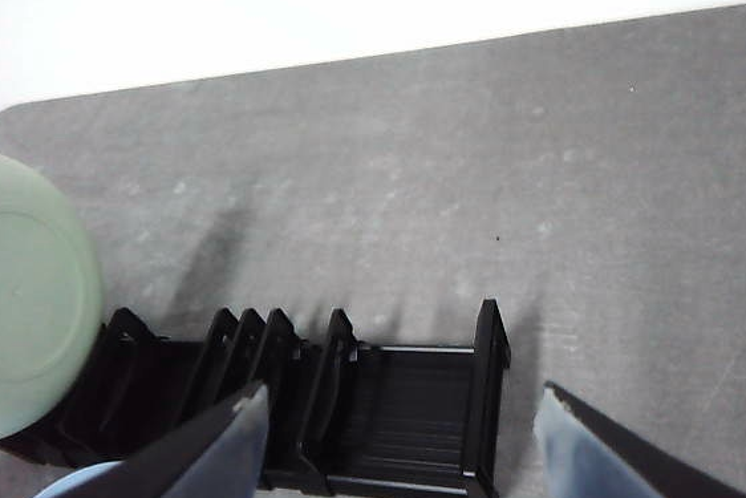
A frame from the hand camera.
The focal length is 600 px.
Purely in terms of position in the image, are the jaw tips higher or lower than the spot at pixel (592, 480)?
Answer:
The jaw tips are higher in the image.
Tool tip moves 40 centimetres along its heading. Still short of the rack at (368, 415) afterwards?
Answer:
no
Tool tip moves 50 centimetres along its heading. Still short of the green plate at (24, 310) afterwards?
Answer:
no
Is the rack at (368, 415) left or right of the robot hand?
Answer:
It's left for the rack at (368, 415).
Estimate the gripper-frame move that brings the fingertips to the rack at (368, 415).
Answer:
Measured from the fingertips in the end effector's frame, the rack at (368, 415) lies 2.6 centimetres left, 18.0 centimetres down and 26.1 centimetres forward.
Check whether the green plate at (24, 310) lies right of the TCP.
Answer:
no
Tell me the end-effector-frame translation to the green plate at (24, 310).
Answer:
Go 23.8 centimetres left, 8.1 centimetres down and 23.1 centimetres forward.
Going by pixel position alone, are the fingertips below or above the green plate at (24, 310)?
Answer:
The fingertips appear below the green plate at (24, 310) in the image.
